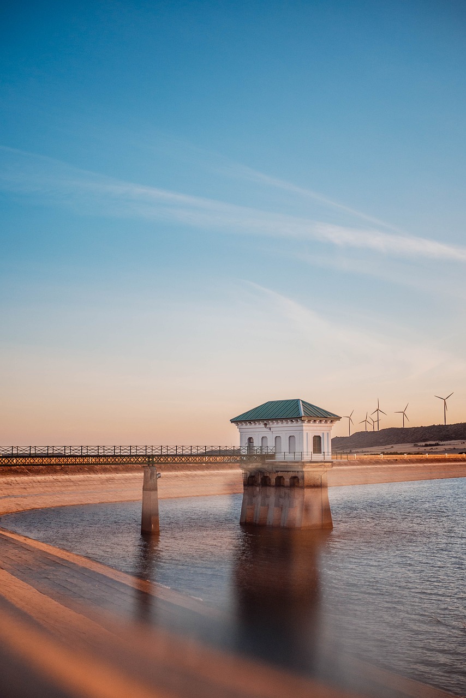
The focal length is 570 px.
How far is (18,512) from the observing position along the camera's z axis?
68625 mm

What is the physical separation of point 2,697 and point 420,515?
68.1m

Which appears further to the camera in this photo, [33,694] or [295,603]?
[295,603]

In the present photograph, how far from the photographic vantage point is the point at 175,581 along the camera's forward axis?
34.5 m

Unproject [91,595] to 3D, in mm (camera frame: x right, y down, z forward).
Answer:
(-6916, 12032, 27969)

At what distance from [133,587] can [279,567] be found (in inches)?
509

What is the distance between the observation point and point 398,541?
5319 cm

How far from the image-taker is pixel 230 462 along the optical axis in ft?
192

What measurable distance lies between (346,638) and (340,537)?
2817cm

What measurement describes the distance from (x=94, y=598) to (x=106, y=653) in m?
7.65

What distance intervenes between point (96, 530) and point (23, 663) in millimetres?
38754

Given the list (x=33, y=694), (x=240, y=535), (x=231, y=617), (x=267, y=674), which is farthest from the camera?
(x=240, y=535)

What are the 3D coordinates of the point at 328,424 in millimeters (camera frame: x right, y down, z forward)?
(9871, 7790, 59031)

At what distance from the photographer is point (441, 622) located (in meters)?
28.5

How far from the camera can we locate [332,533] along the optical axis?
181ft

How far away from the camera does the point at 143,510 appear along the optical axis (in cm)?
5216

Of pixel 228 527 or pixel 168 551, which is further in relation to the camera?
pixel 228 527

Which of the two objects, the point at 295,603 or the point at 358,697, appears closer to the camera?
the point at 358,697

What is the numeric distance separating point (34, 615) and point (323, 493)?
37396 millimetres

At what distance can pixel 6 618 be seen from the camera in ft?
73.9

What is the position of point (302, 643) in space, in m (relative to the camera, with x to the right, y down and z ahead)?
(2.97, 12.61, 24.48)

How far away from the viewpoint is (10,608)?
23922mm

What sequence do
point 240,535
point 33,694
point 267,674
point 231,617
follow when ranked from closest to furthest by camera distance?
point 33,694 < point 267,674 < point 231,617 < point 240,535
